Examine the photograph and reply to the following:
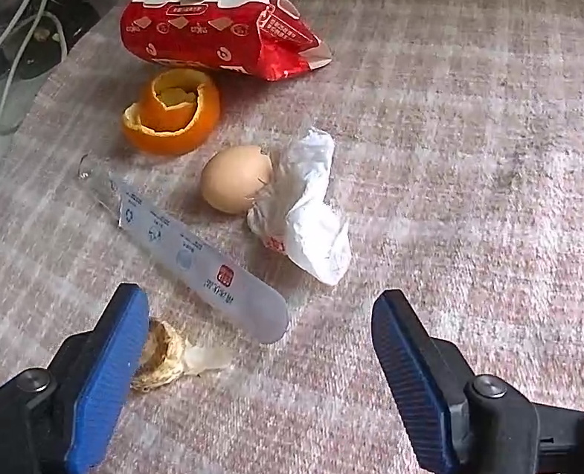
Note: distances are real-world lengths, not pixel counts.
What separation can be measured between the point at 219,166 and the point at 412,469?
0.19 metres

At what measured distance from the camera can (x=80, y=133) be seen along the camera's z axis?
36.8 centimetres

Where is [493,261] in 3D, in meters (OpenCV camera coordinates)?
(0.097, 0.014, 0.206)

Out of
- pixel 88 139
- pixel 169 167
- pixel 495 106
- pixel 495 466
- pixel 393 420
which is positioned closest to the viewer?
pixel 495 466

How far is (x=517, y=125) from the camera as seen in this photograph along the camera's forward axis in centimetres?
24.5

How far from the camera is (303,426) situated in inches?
7.65

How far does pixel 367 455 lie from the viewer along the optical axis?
0.18m

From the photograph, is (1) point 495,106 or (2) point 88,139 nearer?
(1) point 495,106

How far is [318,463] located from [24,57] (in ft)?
1.86

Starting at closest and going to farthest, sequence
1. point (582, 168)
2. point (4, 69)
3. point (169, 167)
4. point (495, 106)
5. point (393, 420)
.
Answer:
point (393, 420), point (582, 168), point (495, 106), point (169, 167), point (4, 69)

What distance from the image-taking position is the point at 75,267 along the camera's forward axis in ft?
0.96

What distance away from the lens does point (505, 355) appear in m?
0.18

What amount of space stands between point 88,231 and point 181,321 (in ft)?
0.37

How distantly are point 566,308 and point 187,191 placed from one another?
0.24m

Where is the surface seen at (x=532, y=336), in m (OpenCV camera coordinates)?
(0.107, 0.047, 0.181)

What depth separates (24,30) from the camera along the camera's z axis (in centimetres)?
51.8

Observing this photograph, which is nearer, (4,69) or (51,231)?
(51,231)

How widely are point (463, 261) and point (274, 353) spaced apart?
0.10 meters

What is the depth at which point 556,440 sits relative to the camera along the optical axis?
0.223 ft

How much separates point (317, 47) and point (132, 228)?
0.591ft

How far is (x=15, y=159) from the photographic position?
383 millimetres

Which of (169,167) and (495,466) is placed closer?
(495,466)

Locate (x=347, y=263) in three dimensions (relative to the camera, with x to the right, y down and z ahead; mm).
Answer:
(29, 14, 235)
